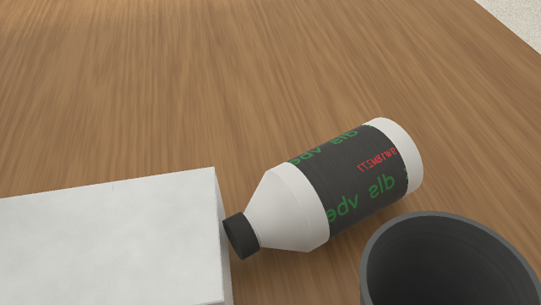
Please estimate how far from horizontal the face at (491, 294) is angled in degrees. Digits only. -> 83
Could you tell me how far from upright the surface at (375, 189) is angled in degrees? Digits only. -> 30
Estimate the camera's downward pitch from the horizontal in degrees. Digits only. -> 46
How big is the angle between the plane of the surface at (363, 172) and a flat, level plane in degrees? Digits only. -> 34
